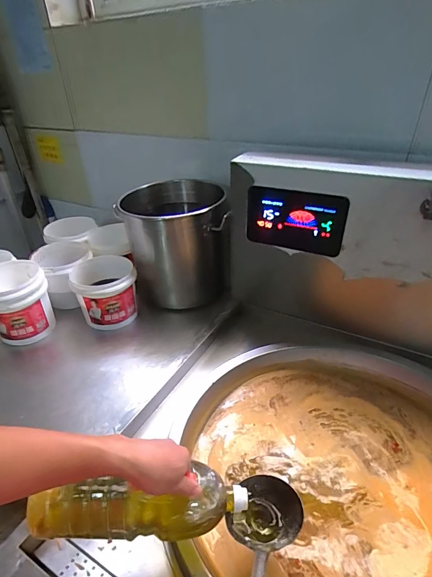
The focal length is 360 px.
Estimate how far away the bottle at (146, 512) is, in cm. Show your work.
Edge pixels: (28, 530), (247, 492)
Real size ≈ 32.2 cm
Size in pixels = sqrt((247 - 28)^2 + (530 - 492)^2) = 222 px
Depth = focal length * real size / size in pixels = 360 * 32.2 / 222 = 52.2 cm
